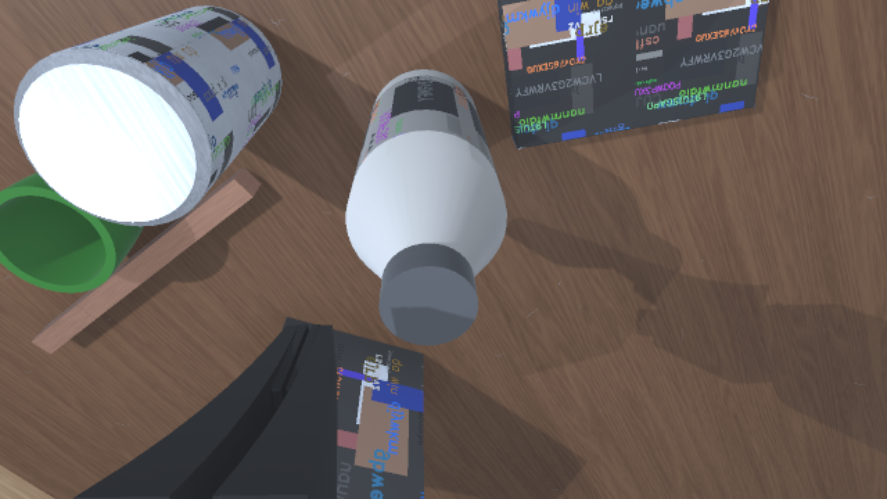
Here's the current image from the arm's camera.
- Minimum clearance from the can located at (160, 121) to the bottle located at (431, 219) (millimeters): 51
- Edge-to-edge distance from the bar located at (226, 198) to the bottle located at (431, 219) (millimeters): 77
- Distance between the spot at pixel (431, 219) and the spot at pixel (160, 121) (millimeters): 100
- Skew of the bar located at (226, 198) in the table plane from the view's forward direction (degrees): 57
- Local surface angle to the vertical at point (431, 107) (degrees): 0
